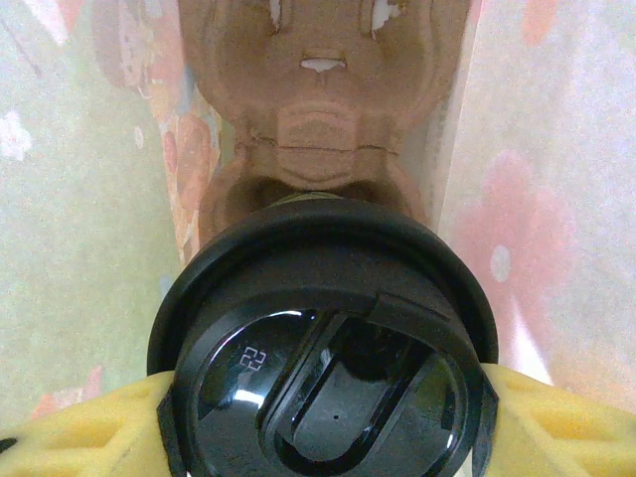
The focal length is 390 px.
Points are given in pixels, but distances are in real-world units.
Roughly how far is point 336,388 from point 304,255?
30 mm

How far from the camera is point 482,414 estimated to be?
0.266 feet

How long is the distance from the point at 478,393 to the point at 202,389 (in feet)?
0.193

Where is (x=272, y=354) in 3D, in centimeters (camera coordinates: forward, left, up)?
(8.2, 1.0, -2.4)

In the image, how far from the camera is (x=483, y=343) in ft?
0.333

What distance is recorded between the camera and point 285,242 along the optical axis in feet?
0.303

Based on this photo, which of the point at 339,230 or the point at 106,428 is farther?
the point at 339,230

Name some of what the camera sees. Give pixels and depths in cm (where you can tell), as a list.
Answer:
- brown pulp carrier (323, 129)
- takeout coffee (323, 359): 8.2 cm

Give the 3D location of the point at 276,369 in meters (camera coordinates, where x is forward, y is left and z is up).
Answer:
(0.083, 0.009, -0.028)

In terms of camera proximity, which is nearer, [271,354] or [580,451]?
[580,451]

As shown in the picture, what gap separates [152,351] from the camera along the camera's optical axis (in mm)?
95

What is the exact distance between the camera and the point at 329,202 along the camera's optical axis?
0.307 feet

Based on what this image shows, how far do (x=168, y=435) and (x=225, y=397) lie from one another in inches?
0.51

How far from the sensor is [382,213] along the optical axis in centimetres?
9.3

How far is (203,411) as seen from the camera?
0.082m

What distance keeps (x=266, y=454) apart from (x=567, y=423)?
6.2 centimetres

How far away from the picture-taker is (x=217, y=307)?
0.267 feet
